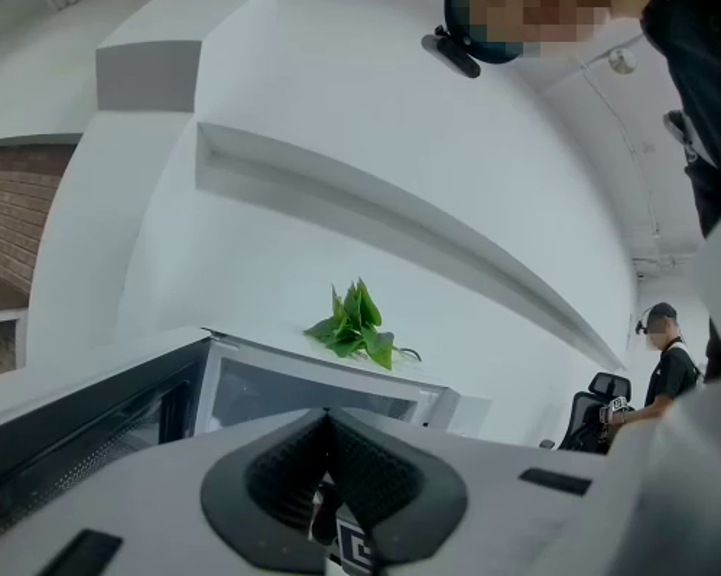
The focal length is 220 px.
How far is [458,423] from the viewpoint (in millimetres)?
272

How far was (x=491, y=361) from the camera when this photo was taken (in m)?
0.957

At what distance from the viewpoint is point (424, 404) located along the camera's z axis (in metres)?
0.290

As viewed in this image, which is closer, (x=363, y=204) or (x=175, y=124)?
(x=175, y=124)

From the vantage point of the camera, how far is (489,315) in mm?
946

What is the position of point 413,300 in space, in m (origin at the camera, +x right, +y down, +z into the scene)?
(0.198, 0.047, 0.803)

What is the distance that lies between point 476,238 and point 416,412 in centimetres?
69.6

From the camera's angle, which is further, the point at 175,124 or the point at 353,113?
the point at 353,113

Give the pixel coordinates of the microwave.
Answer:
(296, 391)

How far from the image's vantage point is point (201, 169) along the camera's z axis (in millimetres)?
541

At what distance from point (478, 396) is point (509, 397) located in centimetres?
107.9

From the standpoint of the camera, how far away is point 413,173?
63.0 cm

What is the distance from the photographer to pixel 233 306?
0.587m

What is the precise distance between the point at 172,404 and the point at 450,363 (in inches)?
36.67

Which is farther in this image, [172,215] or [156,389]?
[172,215]

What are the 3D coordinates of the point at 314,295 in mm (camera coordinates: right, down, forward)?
(-145, 22, 676)

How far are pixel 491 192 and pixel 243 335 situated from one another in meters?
0.921

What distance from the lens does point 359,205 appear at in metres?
0.736
